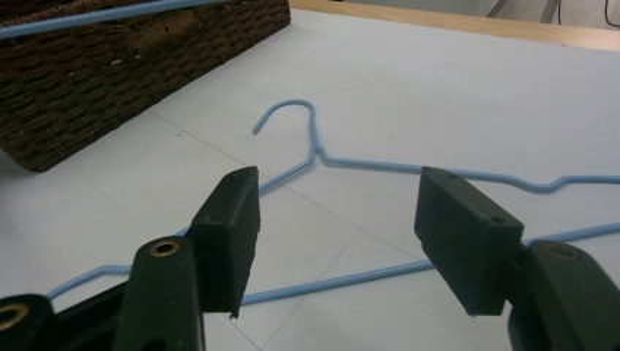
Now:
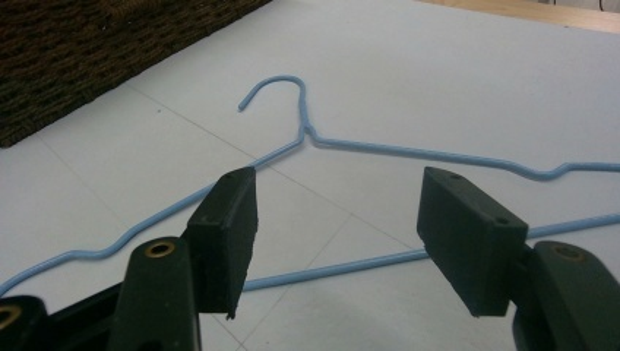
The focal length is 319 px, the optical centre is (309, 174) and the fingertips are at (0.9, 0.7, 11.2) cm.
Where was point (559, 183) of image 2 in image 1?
[558, 195]
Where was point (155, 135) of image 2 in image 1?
[176, 158]
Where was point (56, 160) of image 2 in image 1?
[86, 182]
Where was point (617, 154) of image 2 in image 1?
[615, 166]
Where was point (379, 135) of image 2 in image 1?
[385, 153]
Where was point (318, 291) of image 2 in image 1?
[330, 301]
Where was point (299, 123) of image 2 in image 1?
[310, 144]
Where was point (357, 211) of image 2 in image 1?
[366, 225]
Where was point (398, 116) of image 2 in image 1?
[403, 135]
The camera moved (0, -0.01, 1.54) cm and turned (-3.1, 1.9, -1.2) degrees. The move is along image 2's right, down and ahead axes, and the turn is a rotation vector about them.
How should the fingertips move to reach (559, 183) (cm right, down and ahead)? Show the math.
Match in image 1: (558, 195)
Lens distortion: small
Without the rotation = (558, 195) rotated by (3.1, -1.9, 1.2) degrees = (541, 182)
Parallax in x = 541 - 559 = -18 px
Pixels from centre = 541 - 309 = 232 px
Depth = (focal length * move right - pixels from centre * move ahead) / parallax = (319 * 0 - 232 * 1.54) / (-18) = (0 - 357.28) / (-18) = -357.28 / (-18) = 19.8 cm
Right of the camera: about 15.7 cm
Down from the camera: about 0.5 cm
Offset = (right, down, depth) - fingertips = (15.7, 0.5, 19.8) - (0.9, 0.7, 11.2) = (14.8, -0.2, 8.6) cm
If I closed now, would that point be between the fingertips? no
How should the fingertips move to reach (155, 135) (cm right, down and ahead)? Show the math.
Match in image 1: (176, 158)
Lens distortion: small
Without the rotation = (176, 158) rotated by (3.1, -1.9, 1.2) degrees = (163, 137)
Parallax in x = 163 - 155 = 8 px, too small to triangulate
Depth: about 26.5 cm
Right of the camera = (x - centre x) * depth / focal length = (155 - 309) * 26.5 / 319 = -12.8 cm
Down from the camera = (y - centre y) * depth / focal length = (135 - 174) * 26.5 / 319 = -3.2 cm
Offset = (right, down, depth) - fingertips = (-12.8, -3.2, 26.5) - (0.9, 0.7, 11.2) = (-13.7, -3.9, 15.3) cm
If I closed now, would that point be between the fingertips? no
